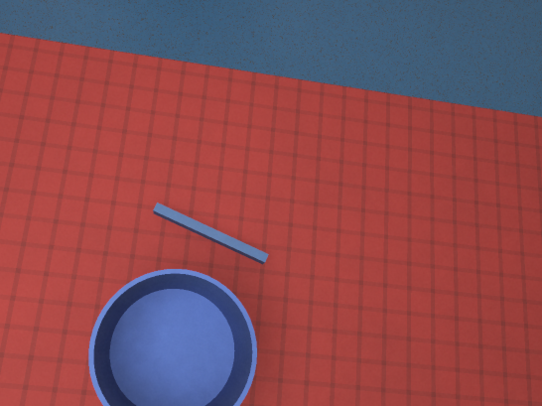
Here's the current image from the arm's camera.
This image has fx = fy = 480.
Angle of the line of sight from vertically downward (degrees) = 21
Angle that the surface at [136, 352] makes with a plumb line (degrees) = 90
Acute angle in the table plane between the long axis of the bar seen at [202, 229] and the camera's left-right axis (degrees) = 23
